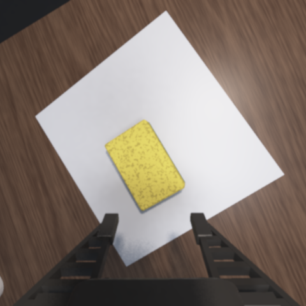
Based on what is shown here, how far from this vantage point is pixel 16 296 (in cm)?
33.6

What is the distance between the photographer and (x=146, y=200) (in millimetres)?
264

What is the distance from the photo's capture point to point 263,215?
0.265 meters

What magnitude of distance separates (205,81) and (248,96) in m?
0.059

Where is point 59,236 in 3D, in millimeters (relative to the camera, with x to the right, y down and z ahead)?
(-149, 133, 320)

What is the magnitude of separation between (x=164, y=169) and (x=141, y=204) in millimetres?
56

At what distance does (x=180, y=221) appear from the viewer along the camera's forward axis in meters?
0.284

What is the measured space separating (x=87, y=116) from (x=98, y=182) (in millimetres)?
102

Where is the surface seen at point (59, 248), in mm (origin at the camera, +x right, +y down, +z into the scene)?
(-148, 153, 320)

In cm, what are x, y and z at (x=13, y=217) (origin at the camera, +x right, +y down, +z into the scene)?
(-23.2, 10.8, 33.5)

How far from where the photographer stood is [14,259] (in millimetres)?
335

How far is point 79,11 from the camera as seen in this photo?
30.8cm

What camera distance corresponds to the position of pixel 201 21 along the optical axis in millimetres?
276

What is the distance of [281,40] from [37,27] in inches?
14.09

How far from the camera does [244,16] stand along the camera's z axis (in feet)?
0.871

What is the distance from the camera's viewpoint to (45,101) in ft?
1.053
